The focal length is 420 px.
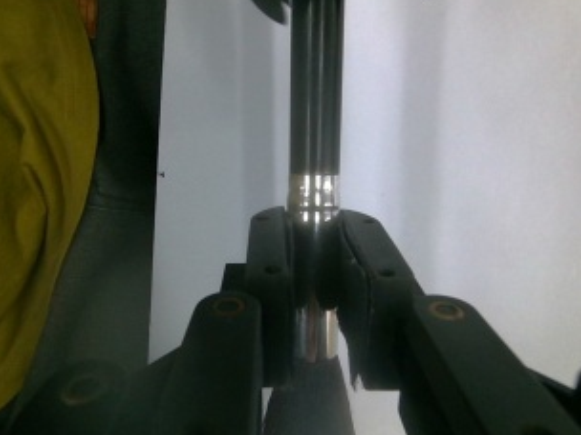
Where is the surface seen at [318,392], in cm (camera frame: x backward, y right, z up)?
(-8.6, 0.6, -3.6)

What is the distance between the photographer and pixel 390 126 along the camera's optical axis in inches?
6.65

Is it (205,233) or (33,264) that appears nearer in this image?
(205,233)

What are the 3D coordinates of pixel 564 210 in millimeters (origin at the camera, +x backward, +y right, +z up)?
(-168, 109, 3)

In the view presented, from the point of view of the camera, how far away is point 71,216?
0.249 meters

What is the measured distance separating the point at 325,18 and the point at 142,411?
72 mm

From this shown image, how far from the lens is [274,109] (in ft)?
0.557

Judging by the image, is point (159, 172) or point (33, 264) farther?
point (33, 264)

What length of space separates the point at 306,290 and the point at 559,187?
132 millimetres

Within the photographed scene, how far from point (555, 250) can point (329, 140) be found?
0.135 m

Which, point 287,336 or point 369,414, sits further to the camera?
point 369,414

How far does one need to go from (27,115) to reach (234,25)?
14.8cm

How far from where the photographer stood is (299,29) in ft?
0.258

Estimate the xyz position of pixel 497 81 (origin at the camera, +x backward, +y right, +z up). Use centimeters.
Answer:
(-16.7, 8.2, 5.4)

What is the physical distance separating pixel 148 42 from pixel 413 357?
265 mm

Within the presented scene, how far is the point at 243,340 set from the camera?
6.1 cm

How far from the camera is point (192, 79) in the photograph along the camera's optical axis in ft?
0.558

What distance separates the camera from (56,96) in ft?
0.803

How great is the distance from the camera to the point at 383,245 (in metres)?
0.084

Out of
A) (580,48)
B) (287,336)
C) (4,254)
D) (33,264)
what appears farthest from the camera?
(33,264)

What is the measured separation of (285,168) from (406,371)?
113 mm

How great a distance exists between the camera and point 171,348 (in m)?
0.176

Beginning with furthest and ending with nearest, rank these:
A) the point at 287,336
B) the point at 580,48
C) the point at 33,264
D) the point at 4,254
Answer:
the point at 33,264 → the point at 4,254 → the point at 580,48 → the point at 287,336
